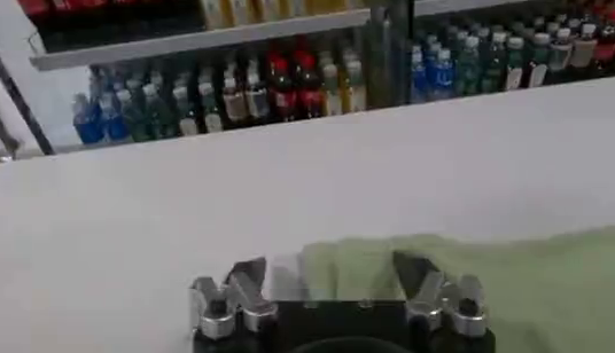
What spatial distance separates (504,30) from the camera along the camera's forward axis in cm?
119.1

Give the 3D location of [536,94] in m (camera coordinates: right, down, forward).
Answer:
(0.234, -0.084, 0.384)

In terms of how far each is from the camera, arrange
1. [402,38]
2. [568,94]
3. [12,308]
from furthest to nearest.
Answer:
[402,38]
[568,94]
[12,308]

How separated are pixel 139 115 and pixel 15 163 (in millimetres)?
739

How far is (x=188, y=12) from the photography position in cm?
98.0

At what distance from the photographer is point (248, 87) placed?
1.08m

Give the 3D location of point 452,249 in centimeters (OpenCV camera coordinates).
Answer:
(9.0, 4.5, 23.5)

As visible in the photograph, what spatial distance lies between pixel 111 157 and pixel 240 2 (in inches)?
28.76

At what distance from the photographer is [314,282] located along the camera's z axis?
0.23 metres

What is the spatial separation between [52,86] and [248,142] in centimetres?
153.4

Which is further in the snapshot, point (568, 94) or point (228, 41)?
point (228, 41)

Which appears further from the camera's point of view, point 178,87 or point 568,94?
point 178,87

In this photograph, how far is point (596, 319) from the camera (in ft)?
0.62

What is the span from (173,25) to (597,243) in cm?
101.6

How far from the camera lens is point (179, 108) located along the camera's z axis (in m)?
1.09

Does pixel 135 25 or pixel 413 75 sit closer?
pixel 135 25

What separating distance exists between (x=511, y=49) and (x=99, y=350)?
123.3 cm

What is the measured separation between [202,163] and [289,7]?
77.0 centimetres

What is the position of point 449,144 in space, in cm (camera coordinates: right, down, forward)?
(12.3, -2.7, 32.7)

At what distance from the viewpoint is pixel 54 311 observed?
0.23m

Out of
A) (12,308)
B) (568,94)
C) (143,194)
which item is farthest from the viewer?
(568,94)

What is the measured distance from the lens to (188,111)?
1.10 meters

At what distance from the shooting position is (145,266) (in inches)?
9.94
